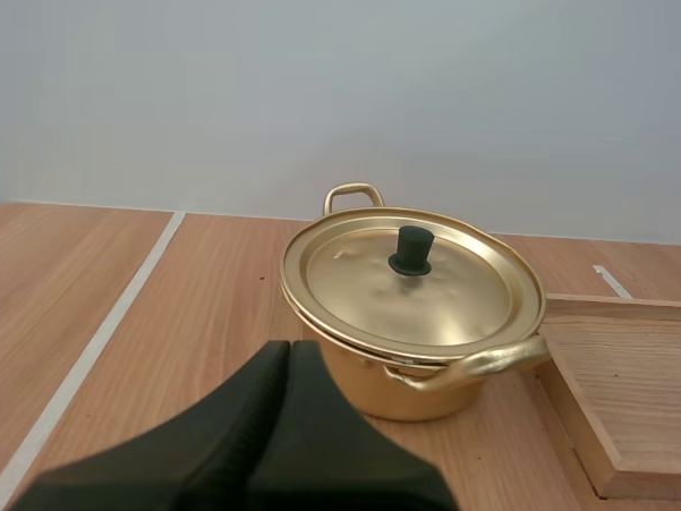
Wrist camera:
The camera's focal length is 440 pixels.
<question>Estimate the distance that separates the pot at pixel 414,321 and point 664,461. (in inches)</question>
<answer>6.7 in</answer>
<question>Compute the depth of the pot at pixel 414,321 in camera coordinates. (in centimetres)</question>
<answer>24.4 cm</answer>
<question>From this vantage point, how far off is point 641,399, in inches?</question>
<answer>11.7 in</answer>
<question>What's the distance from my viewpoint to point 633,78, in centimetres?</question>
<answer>41.7 cm</answer>
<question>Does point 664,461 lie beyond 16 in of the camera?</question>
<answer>No</answer>
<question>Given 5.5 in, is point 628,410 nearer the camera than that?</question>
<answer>No</answer>
